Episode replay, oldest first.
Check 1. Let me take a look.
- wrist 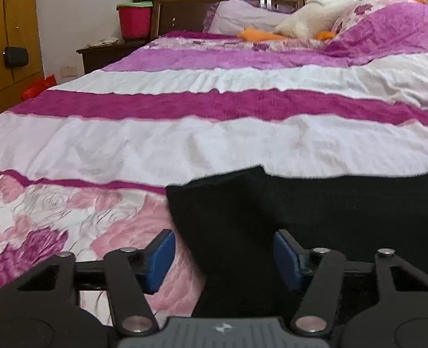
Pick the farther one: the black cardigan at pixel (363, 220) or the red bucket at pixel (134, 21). the red bucket
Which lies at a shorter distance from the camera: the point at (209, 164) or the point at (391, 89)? the point at (209, 164)
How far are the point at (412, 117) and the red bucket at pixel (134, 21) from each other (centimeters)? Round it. approx. 182 centimetres
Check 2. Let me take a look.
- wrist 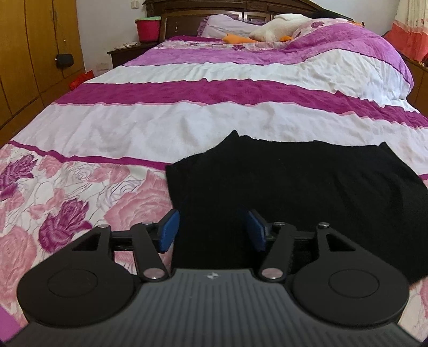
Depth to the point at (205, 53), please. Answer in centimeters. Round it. approx. 97 centimetres
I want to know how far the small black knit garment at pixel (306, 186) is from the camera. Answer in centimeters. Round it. approx. 23 centimetres
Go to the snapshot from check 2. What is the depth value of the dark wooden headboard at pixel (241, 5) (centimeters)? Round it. approx. 141 centimetres
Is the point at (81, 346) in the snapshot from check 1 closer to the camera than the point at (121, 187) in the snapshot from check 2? yes
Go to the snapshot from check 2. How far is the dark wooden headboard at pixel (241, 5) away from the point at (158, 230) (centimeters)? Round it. approx. 206 centimetres
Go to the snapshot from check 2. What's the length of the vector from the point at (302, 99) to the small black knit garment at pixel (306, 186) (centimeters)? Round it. approx. 30 centimetres
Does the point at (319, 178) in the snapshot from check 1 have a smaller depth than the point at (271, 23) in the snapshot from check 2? yes
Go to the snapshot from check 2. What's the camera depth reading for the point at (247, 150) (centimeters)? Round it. approx. 28 centimetres
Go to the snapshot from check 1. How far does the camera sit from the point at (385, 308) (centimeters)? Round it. approx. 6 centimetres
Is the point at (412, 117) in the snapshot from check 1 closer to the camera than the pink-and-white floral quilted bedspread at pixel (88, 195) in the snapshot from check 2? no
